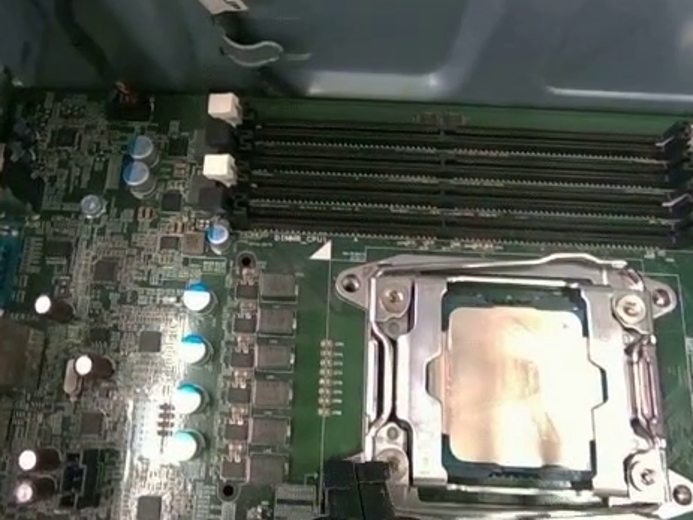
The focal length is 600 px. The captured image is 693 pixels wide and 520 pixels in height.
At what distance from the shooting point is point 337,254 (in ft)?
0.598

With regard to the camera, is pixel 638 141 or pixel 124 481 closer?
pixel 124 481

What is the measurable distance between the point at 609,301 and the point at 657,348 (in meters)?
0.021

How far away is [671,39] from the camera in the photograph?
168 mm

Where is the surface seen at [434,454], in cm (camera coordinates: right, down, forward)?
(2.4, 5.3, 16.2)

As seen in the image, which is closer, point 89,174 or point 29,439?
point 29,439

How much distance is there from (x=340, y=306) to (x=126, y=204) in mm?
74

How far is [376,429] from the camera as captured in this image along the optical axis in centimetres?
16.5

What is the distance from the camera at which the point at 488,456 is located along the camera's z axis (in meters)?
0.161

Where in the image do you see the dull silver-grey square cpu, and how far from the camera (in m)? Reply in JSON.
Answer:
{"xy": [514, 391], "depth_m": 0.166}

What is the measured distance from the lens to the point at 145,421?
0.167m

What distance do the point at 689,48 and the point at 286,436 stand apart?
15.8 centimetres

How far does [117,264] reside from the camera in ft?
0.585

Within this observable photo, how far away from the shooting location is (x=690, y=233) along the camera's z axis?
0.180 m

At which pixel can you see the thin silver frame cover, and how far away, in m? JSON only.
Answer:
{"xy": [515, 273], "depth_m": 0.181}

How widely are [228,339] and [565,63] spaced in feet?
0.424

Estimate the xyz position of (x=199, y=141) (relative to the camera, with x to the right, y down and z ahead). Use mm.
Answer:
(-47, -38, 190)

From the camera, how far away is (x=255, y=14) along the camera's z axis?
16.5cm
